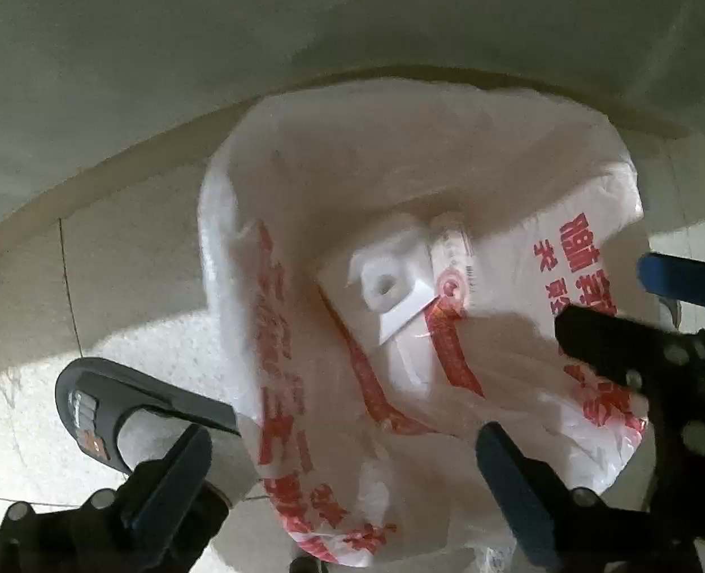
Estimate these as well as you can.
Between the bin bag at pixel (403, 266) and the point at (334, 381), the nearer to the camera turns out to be the point at (334, 381).
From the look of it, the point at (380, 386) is 321 mm from the camera.
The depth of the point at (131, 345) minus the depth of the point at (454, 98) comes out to 201 mm.
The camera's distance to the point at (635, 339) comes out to 67 mm.
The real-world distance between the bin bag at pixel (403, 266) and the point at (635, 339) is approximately 244 mm.
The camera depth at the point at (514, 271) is 279 mm.
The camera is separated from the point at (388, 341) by 317 mm.
